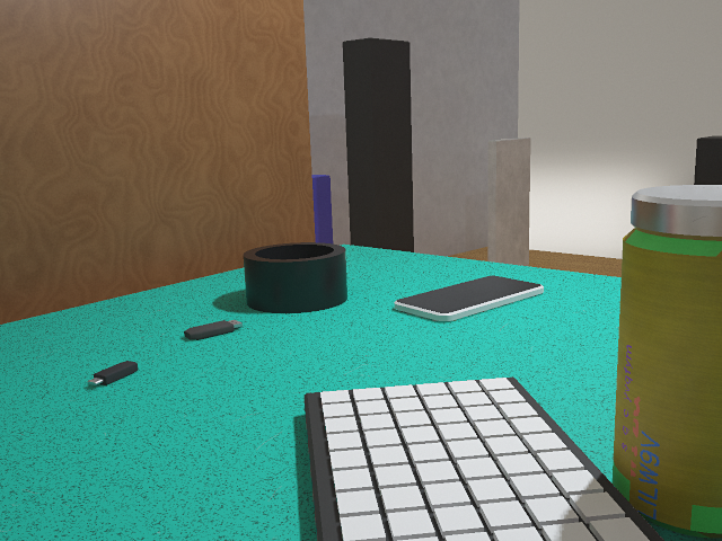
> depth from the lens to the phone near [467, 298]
0.638 meters
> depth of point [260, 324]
0.610 meters
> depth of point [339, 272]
0.656 meters
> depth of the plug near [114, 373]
0.483 meters
